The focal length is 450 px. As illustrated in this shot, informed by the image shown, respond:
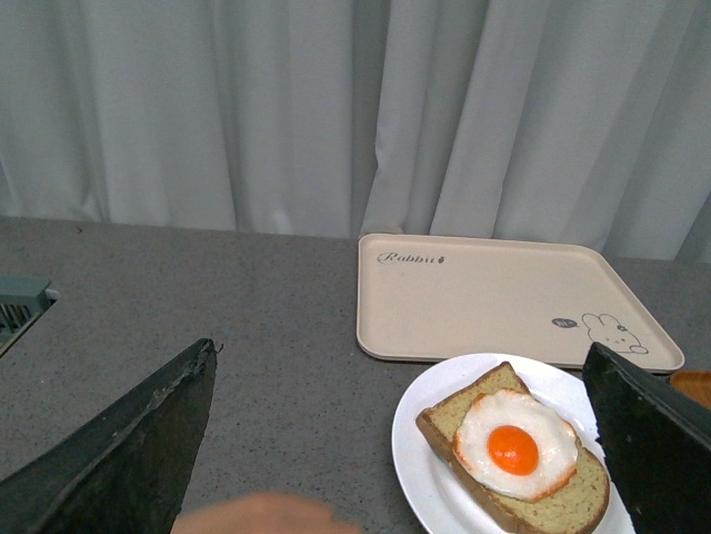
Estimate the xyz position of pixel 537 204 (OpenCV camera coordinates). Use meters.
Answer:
(0.274, -0.104, 0.664)

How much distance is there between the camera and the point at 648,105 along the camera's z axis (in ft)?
1.938

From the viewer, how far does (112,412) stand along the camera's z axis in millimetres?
73

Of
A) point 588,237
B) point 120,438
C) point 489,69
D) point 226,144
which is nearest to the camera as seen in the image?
point 120,438

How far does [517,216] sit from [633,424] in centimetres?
64.2

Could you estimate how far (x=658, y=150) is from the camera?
2.077 feet

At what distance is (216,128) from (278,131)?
0.285 ft

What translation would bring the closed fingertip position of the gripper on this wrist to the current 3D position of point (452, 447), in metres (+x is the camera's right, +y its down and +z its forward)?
(0.070, 0.124, 0.260)

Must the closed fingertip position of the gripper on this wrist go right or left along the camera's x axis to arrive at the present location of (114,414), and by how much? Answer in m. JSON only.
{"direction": "left", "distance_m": 0.050}

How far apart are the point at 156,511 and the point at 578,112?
658 mm

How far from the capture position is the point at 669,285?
2.159ft

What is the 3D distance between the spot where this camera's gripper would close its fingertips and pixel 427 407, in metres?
0.320

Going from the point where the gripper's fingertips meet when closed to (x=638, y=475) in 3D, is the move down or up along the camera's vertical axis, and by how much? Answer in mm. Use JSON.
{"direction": "down", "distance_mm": 19}

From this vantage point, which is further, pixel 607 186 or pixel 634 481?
pixel 607 186

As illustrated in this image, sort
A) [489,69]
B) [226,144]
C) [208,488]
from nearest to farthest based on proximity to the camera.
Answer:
[208,488] < [489,69] < [226,144]

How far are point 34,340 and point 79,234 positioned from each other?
237 millimetres

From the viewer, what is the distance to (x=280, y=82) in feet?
1.879

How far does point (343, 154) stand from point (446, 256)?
216 millimetres

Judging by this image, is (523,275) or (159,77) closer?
(159,77)

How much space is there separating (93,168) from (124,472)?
0.723 m

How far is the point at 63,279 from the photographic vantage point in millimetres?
572

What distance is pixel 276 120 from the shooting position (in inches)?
23.66

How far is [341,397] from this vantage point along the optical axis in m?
0.437

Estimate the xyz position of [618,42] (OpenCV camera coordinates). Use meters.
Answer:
(0.323, -0.283, 0.539)

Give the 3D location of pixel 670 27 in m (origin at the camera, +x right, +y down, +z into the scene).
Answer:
(0.386, -0.301, 0.539)

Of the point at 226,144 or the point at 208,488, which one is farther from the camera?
the point at 226,144

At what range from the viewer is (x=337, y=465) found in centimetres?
37.6
